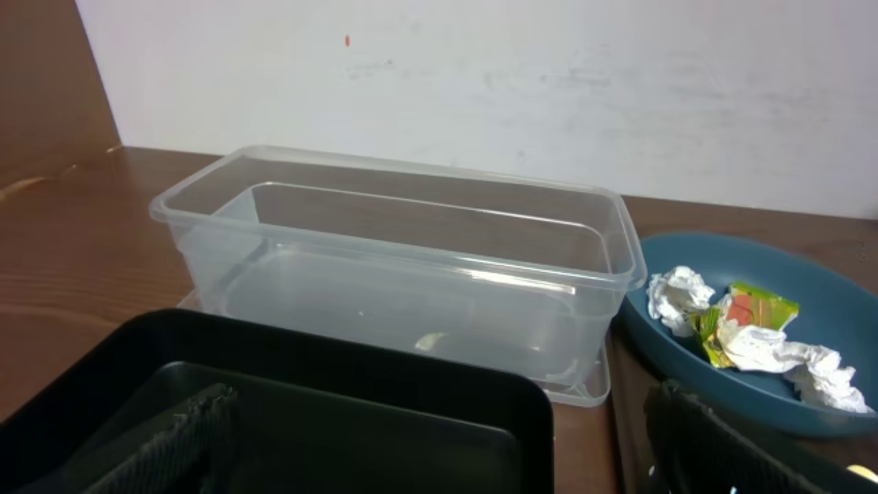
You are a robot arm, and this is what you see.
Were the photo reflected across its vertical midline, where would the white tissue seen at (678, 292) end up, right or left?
left
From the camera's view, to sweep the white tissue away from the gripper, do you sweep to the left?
no
